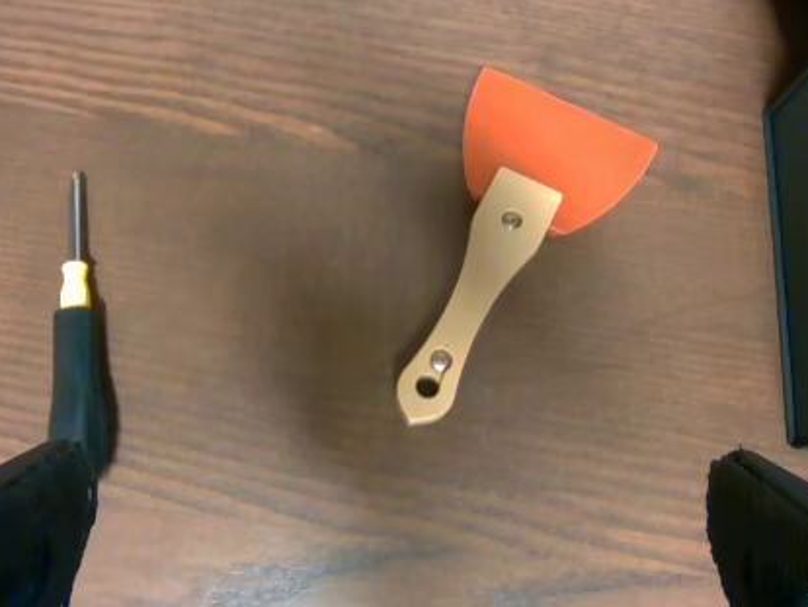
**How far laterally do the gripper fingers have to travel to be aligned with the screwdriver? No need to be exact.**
left: 13 cm

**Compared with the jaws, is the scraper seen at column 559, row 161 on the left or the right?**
right

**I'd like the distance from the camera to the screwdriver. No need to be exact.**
26 cm

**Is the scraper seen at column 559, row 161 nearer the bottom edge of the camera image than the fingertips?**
no

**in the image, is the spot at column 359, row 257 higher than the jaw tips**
yes

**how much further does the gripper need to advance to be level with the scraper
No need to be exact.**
24 cm

